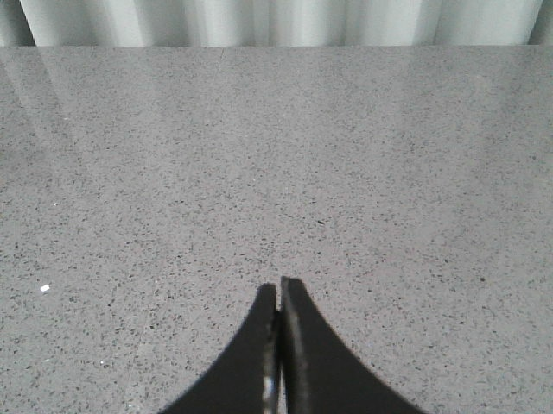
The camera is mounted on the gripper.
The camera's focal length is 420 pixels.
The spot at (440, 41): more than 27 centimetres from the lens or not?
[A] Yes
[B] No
A
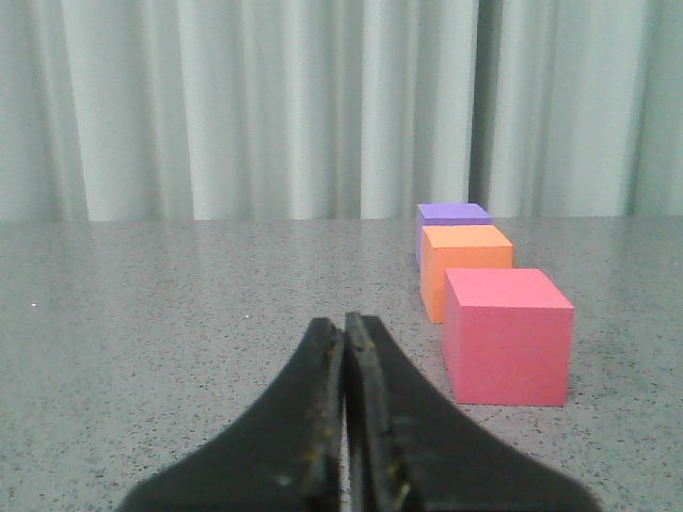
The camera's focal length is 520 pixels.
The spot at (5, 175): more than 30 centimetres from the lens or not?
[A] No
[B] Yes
B
